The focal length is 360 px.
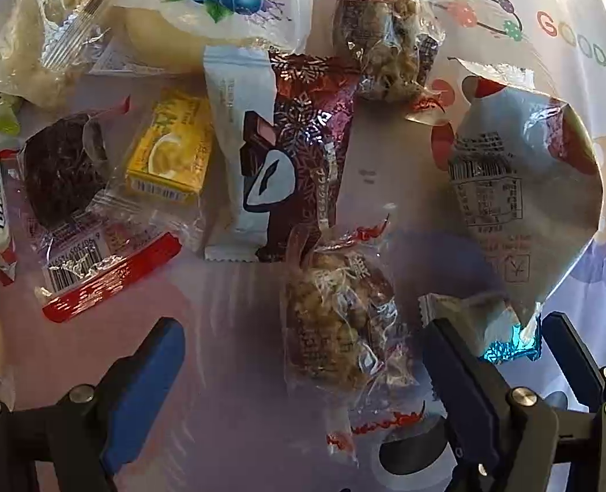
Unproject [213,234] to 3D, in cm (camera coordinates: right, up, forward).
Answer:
(-3.6, 0.5, 13.8)

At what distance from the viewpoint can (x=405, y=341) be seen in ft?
0.485

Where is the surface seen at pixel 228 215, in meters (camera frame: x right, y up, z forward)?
(-0.028, 0.011, 0.132)

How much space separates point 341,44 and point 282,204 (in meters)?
0.070

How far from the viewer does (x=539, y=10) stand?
0.536 ft

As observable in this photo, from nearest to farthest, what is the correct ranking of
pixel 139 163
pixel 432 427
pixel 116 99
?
pixel 139 163, pixel 116 99, pixel 432 427

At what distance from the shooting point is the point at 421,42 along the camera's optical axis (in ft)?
0.396

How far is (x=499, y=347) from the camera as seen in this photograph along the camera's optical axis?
13.4 centimetres

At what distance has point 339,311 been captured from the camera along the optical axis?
4.80 inches

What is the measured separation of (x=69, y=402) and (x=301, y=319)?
0.263 ft

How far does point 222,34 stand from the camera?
0.103 m

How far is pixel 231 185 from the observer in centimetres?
12.0

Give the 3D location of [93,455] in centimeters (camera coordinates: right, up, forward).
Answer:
(-4.3, -4.4, 5.4)

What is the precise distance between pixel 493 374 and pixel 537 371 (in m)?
0.130

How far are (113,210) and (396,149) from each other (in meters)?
0.127

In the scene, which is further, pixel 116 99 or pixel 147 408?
pixel 116 99

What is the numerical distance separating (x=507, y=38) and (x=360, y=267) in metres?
0.168

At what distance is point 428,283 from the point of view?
0.512 ft

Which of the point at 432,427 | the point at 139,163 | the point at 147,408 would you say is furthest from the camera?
the point at 432,427

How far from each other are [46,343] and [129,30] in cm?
14.5

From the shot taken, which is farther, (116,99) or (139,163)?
(116,99)

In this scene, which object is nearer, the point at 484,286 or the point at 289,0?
the point at 289,0

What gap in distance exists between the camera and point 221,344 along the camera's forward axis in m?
0.146
